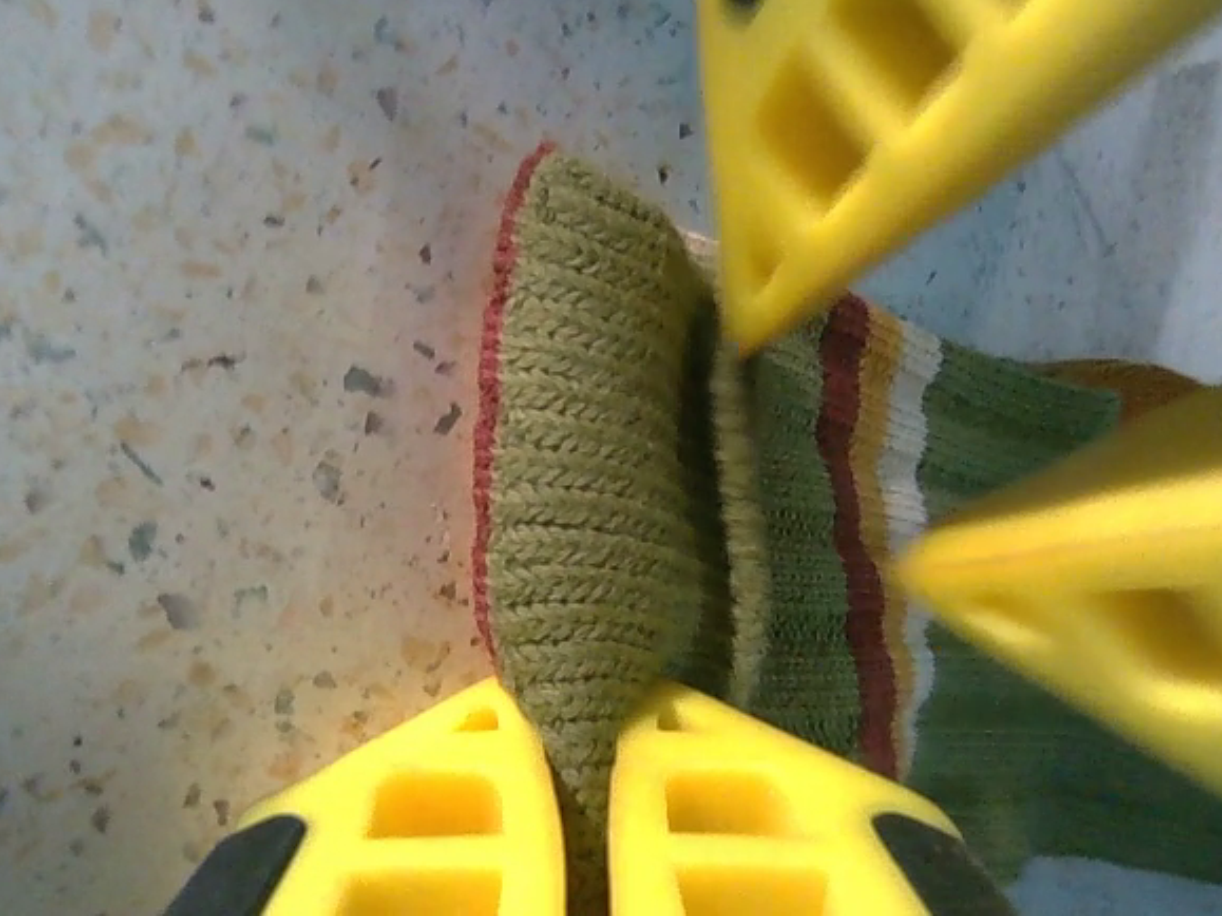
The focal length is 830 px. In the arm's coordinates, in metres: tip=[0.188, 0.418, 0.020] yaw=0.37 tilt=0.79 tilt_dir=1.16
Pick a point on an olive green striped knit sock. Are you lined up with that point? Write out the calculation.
Olive green striped knit sock: pixel (581, 494)
Where the gripper would land if lowered straight down: (539, 705)
Error right in the picture ≈ -0.006 m (measured in the arm's xy plane; from this camera angle, the point appears right of the landing spot)
Error up in the picture ≈ 0.026 m
Picture right, in the arm's axes = (cos(yaw), sin(yaw)) = (cos(0.37), sin(0.37)) = (0.932, 0.362)
Picture up, in the arm's axes = (-sin(yaw), cos(yaw)) = (-0.362, 0.932)
Move = error right * picture right + error up * picture up = -0.006 * (0.932, 0.362) + 0.026 * (-0.362, 0.932) = (-0.015, 0.022) m
New position = tip + move = (0.188, 0.418) + (-0.015, 0.022) = (0.173, 0.440) m
Distance to move = sqrt((-0.015)^2 + 0.022^2) = 0.027 m
Lined up (within 0.02 m)? 0.027 >= 0.02, so no
